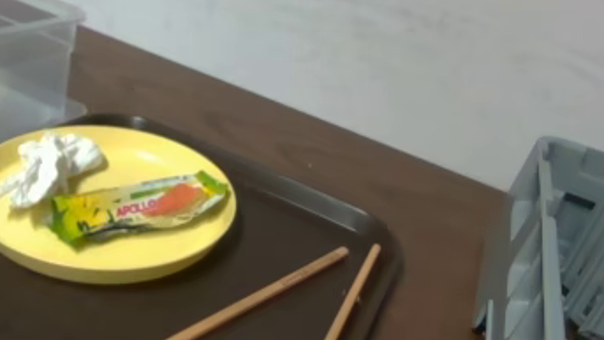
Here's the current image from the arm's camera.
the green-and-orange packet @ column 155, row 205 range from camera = 420 mm
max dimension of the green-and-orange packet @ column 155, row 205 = 127 mm
